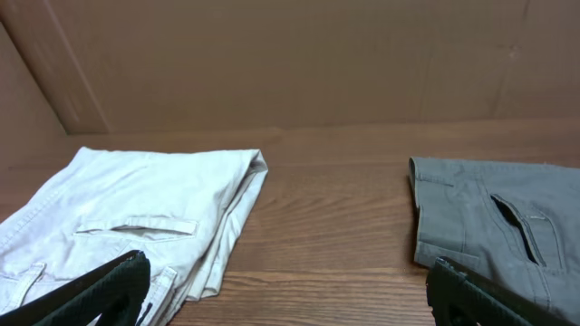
The camera's distance to point (334, 70) comes out to 555 mm.
The distance of point (299, 83) from point (13, 177) is about 536 mm.
The segment joining point (503, 172) and point (428, 27) has a length of 285 mm.
A straight line from point (334, 70) to point (283, 25) would be 123 mm long.
